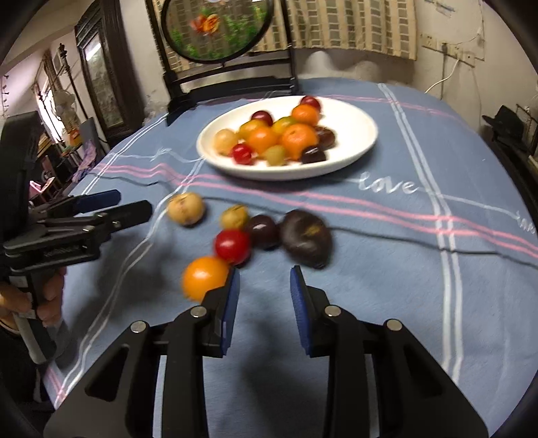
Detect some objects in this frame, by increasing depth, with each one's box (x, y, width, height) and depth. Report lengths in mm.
1. orange fruit: [182, 256, 47, 46]; 139 mm
2. red round fruit: [214, 229, 37, 36]; 158 mm
3. small yellow-green fruit: [220, 204, 29, 26]; 180 mm
4. small yellow-green fruit: [167, 192, 38, 34]; 194 mm
5. small yellow-green fruit: [263, 145, 23, 21]; 214 mm
6. orange fruit: [280, 123, 39, 38]; 220 mm
7. red round fruit: [231, 144, 22, 21]; 232 mm
8. orange fruit: [246, 126, 32, 29]; 233 mm
9. pale yellow round fruit: [213, 128, 26, 28]; 252 mm
10. white oval plate: [197, 96, 181, 85]; 257 mm
11. orange fruit: [238, 119, 30, 21]; 260 mm
12. orange fruit: [291, 104, 29, 22]; 264 mm
13. red round fruit: [251, 111, 22, 16]; 279 mm
14. red round fruit: [300, 96, 21, 17]; 295 mm

